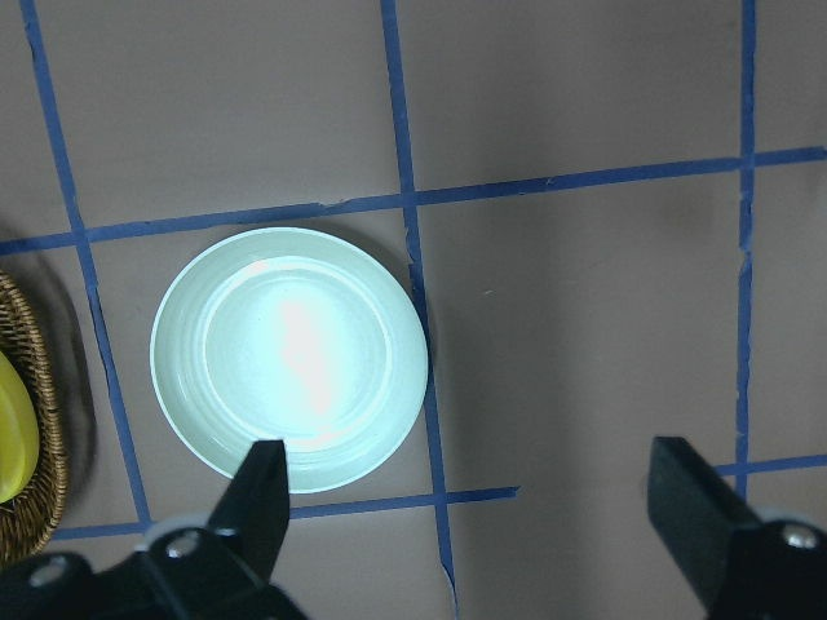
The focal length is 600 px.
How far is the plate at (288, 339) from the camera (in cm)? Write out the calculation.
Physical span ≈ 19.8 cm
Edge pixels: (153, 324), (424, 391)
Span in the image = √((424 − 153)² + (391 − 324)²) = 279 px
Depth = focal length × physical span ÷ span in the image = 600 × 19.8 ÷ 279 = 42.6 cm
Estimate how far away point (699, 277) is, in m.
0.441
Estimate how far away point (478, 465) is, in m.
0.475
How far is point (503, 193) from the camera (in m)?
0.428
